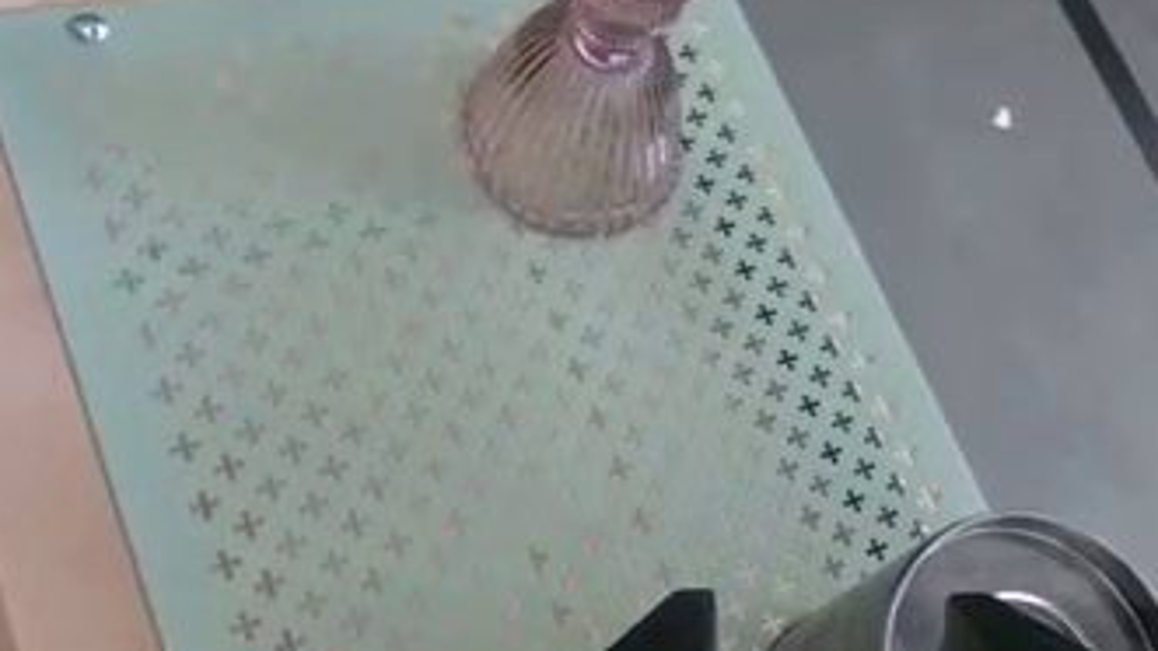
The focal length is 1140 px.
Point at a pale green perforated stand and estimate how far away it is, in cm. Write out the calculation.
Location: (467, 432)
Edges: (148, 588), (904, 344)
Size in the image = sqrt((904 - 148)^2 + (588 - 344)^2) = 794 px
True size: about 22.3 cm
Depth = focal length * true size / size in the image = 1140 * 22.3 / 794 = 32.0 cm
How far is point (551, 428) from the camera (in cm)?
31.6
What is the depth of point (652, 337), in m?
0.337
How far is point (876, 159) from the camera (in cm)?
172.4
